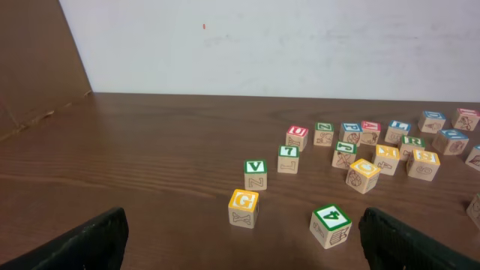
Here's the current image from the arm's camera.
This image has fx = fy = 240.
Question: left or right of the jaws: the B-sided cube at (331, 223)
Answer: Right.

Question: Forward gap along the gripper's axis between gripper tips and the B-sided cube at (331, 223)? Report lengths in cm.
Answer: ~12 cm.

